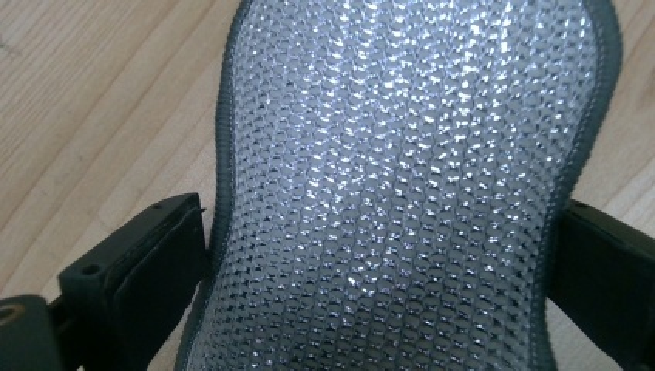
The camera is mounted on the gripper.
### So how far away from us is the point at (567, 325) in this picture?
The scene depth at the point at (567, 325) is 8.5 cm.

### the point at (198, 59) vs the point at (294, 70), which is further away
Of the point at (198, 59) and the point at (294, 70), the more remote from the camera is the point at (198, 59).

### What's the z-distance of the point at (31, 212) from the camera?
From where the picture was taken, the point at (31, 212) is about 11.1 cm away.

